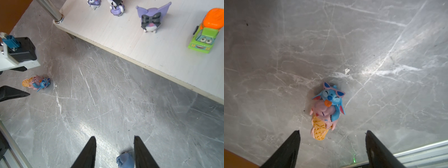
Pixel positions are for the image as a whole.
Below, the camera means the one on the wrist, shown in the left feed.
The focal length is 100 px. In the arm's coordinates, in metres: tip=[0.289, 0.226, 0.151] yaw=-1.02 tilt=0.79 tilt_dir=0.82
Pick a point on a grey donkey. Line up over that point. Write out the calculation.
Grey donkey: at (125, 162)
Where the gripper would land: (131, 127)
Gap right in the picture ≈ -0.009 m
Gap up in the picture ≈ -0.055 m
Picture right, in the arm's axes = (cos(yaw), sin(yaw)) = (cos(-1.02), sin(-1.02)) = (0.523, -0.852)
Picture up, in the arm's axes = (-sin(yaw), cos(yaw)) = (0.852, 0.523)
Move = gap right × picture right + gap up × picture up = -0.009 × (0.523, -0.852) + (-0.055) × (0.852, 0.523) = (-0.052, -0.021) m
Goal = tip + move = (0.289, 0.226) + (-0.052, -0.021) = (0.237, 0.205) m
Length of the move = √((-0.052)² + (-0.021)²) = 0.056 m
Lined up before the move (within 0.02 m)? 0.056 ≥ 0.02, so no
